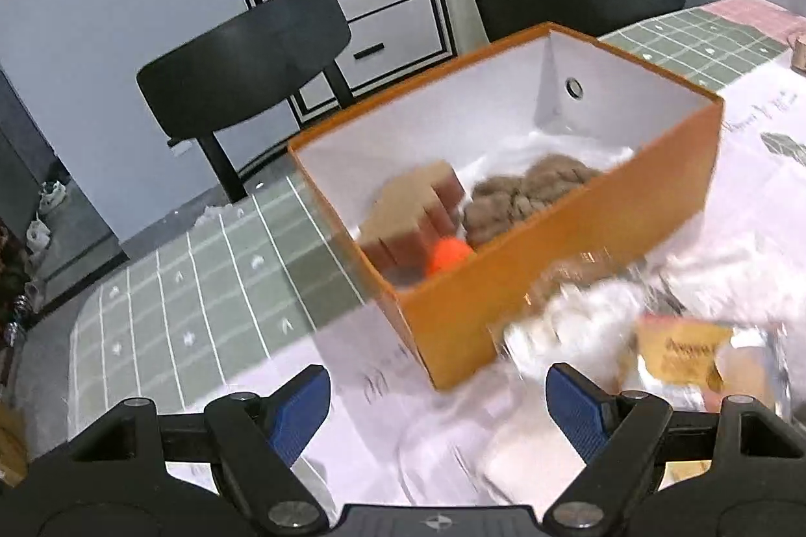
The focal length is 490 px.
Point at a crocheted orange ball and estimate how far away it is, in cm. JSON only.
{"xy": [443, 250], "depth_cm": 37.7}
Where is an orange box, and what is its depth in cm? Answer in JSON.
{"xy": [508, 89], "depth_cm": 47.7}
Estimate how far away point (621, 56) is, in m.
0.396
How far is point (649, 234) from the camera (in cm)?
36.3
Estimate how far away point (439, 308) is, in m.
0.274
